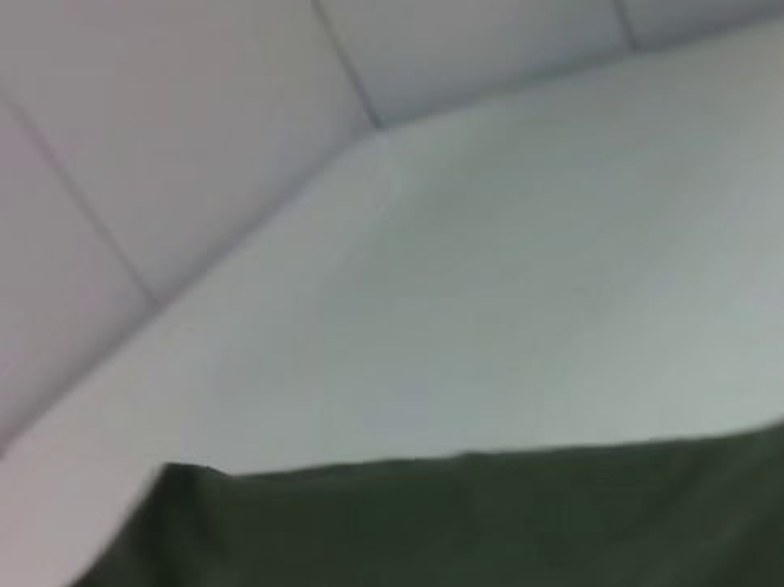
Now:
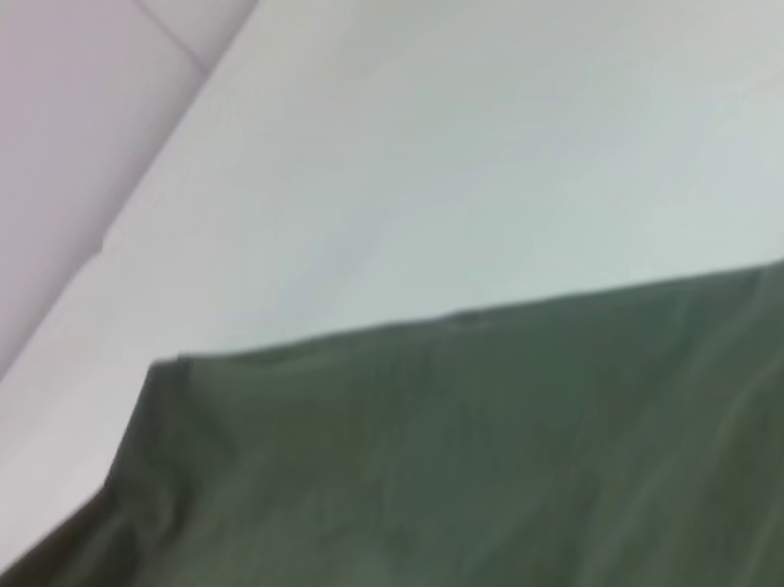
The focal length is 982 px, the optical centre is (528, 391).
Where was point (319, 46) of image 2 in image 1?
[273, 302]
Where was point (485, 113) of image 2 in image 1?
[421, 405]
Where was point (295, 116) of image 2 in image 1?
[234, 365]
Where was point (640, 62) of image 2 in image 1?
[575, 391]
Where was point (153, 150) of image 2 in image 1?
[84, 367]
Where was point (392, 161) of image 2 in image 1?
[321, 434]
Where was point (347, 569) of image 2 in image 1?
out of view
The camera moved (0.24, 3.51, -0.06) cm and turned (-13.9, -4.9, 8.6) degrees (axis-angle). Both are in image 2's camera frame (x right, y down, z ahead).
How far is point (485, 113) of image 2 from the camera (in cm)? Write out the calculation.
Same point in image 1: (421, 405)
Lens distortion: small
Corrected for the turn = (421, 405) rotated by (13.9, 4.9, -8.6) degrees = (489, 174)
Disparity in y = 174 - 113 = 61 px
Pixels from centre = 174 - 391 = -217 px
Depth = (focal length · move down - pixels from centre · move ahead) / disparity = (982 · 3.51 - (-217) · (-0.06)) / 61 = (3446.82 - 13.02) / 61 = 3433.8 / 61 = 56.3 cm
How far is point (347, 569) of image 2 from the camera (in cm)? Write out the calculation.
Same point in image 1: out of view, so can't triangulate
Depth by eye ≈ 40.9 cm
